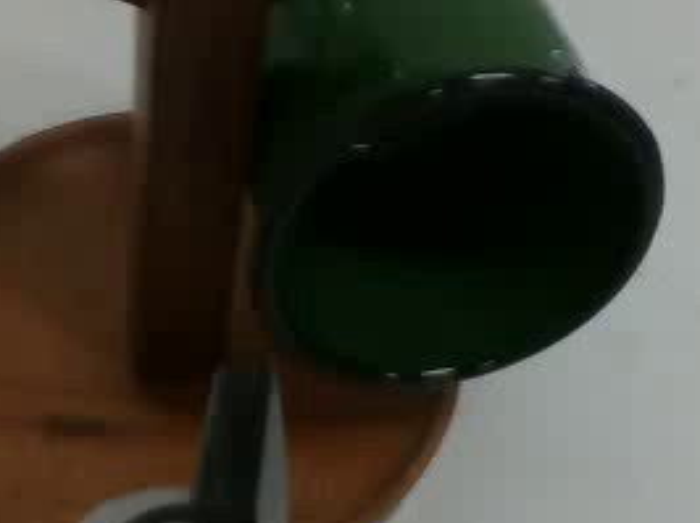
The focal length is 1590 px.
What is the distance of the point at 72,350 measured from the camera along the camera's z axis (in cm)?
41.0

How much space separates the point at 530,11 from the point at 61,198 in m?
0.16

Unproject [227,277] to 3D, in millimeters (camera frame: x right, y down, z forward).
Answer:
(-29, 4, 376)

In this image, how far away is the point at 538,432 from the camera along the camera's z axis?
433 mm

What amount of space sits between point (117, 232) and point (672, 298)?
16.3 cm

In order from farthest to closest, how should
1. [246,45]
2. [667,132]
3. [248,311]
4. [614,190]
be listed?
[667,132]
[248,311]
[614,190]
[246,45]

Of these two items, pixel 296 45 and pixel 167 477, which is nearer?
pixel 296 45

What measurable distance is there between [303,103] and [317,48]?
0.040 feet

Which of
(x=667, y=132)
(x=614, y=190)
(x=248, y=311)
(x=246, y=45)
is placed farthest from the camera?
(x=667, y=132)

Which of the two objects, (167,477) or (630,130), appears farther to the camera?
(167,477)

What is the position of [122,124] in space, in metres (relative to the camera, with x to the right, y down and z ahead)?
(-0.065, -0.039, 0.452)

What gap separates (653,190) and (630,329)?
12.1 centimetres

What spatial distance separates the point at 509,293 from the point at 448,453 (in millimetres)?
61

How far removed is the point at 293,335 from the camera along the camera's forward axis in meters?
0.34

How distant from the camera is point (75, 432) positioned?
0.40 metres

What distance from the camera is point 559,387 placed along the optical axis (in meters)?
0.44

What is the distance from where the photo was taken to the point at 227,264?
371 mm

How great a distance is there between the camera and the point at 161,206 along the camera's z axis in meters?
0.35

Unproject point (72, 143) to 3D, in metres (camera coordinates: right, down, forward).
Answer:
(-0.077, -0.033, 0.443)

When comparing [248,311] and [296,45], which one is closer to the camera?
[296,45]

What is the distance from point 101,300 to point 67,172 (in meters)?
0.04

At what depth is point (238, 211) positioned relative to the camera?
35.7cm

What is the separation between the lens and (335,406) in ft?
1.35
